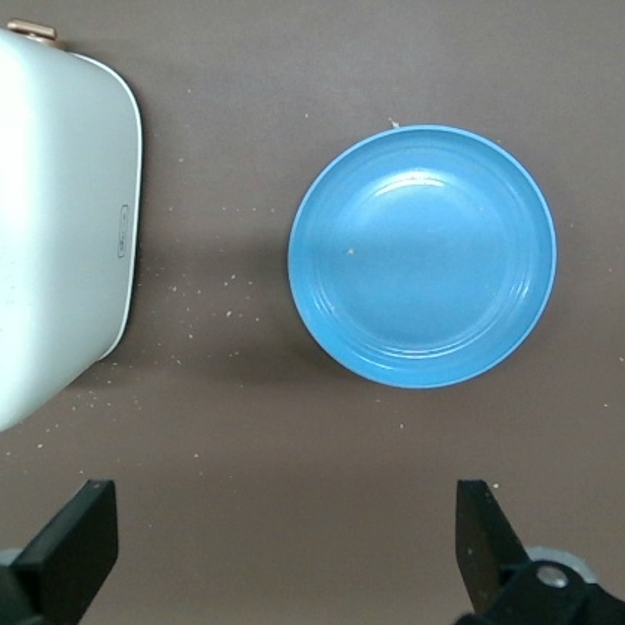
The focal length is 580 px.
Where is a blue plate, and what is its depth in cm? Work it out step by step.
Position in the image: (420, 259)
Endpoints: (289, 257), (555, 257)
Size in pixels = 555 - 289 = 266 px
Real size ≈ 19.7 cm
Distance = focal length * real size / size in pixels = 580 * 19.7 / 266 = 43.0 cm
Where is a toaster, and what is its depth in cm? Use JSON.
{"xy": [8, 134], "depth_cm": 27.6}
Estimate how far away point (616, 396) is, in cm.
47.8
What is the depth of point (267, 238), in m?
0.449
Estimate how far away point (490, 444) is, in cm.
48.6
